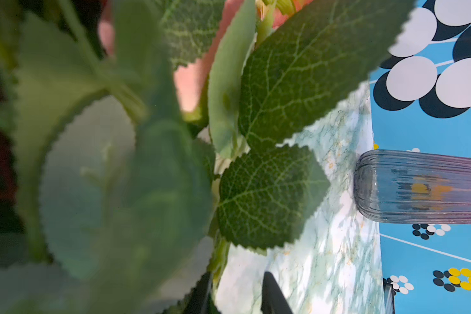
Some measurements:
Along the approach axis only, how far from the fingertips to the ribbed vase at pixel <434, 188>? 16 centimetres from the fingertips.
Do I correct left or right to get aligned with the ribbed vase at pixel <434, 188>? Right!
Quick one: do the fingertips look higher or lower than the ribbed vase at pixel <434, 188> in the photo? The fingertips are lower in the photo.
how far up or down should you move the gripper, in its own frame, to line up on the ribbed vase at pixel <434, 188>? You'd move 6 centimetres down.
